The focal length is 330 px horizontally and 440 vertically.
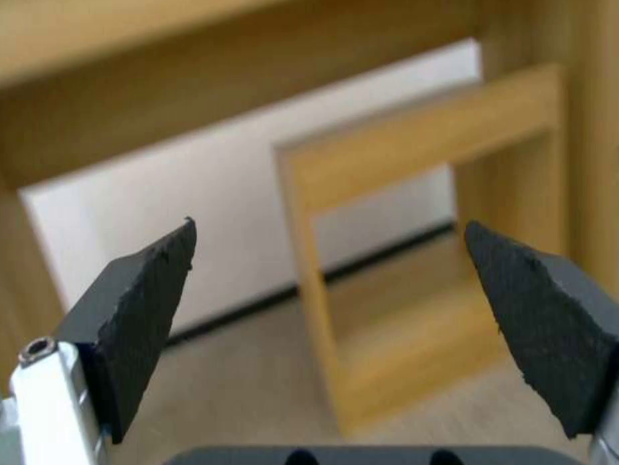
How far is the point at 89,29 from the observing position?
459mm

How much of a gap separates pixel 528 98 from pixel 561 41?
0.174 m

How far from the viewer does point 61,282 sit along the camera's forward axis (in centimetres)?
113.7

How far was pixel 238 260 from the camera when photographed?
4.141 ft

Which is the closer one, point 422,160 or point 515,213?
point 422,160

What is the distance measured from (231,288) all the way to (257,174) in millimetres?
351

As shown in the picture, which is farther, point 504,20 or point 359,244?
point 359,244

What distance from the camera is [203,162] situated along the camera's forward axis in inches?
46.13

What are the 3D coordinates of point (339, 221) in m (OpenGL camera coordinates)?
(0.120, 0.033, -1.314)

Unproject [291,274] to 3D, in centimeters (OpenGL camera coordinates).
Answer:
(-7.5, -12.8, -131.8)

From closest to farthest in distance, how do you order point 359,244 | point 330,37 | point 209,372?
point 330,37 < point 209,372 < point 359,244

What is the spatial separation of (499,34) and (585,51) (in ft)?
0.755

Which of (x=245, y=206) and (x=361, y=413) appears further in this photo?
(x=245, y=206)

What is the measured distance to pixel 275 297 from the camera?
1.318 metres

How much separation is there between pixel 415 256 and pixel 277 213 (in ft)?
1.721

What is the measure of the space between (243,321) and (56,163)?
73.5 cm

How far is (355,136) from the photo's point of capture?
60.1cm

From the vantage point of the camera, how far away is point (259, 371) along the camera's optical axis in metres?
1.009

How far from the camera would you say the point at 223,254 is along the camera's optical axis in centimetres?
124.5

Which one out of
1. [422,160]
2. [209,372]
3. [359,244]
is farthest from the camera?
[359,244]

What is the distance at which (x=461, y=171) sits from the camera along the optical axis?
1031mm

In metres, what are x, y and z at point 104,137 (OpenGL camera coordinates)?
(-0.502, 0.174, -0.783)

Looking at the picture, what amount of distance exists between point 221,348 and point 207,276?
0.215 m
